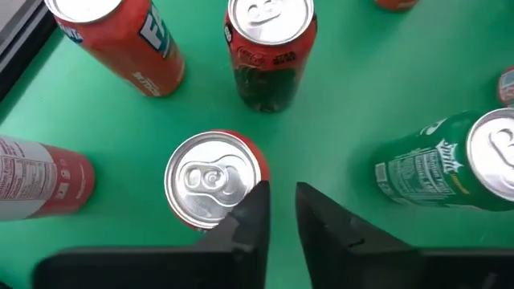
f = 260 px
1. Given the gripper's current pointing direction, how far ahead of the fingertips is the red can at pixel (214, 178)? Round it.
Something like 3 cm.
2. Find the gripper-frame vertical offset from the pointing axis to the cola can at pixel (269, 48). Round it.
Move 6 cm up.
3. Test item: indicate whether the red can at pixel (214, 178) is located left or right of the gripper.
That's left.
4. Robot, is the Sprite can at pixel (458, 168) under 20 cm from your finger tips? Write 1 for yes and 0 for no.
1
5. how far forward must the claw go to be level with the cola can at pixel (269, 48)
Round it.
Around 8 cm to go.
